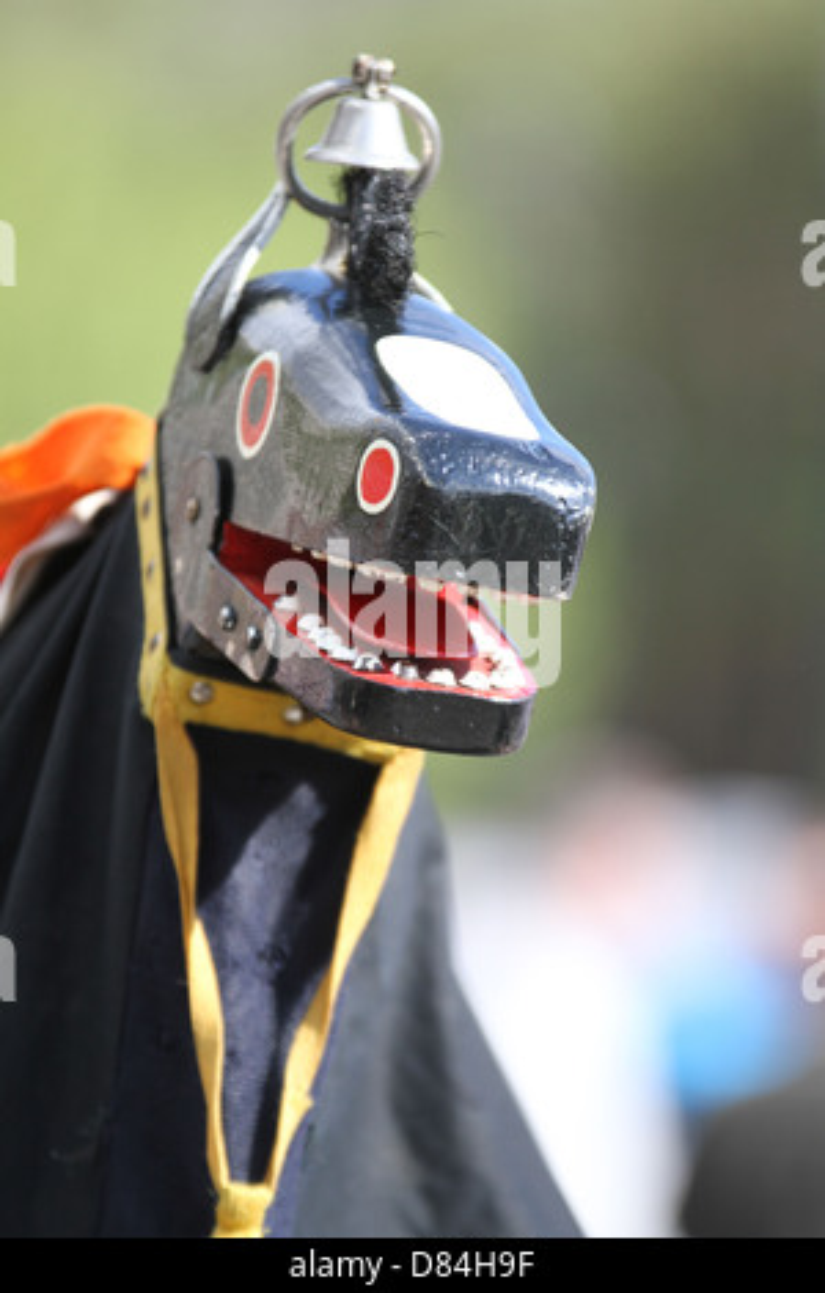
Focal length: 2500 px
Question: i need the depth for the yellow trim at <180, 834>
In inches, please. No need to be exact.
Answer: Approx. 38in

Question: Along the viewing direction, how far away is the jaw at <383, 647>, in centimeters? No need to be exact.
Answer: Approx. 90cm

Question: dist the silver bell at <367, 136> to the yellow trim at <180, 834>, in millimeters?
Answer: Approx. 286mm

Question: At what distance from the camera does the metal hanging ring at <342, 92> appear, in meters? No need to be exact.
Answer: Approx. 1.00m

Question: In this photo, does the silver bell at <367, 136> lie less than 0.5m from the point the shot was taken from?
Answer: No

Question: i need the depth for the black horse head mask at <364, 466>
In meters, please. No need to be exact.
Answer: Approx. 0.89m

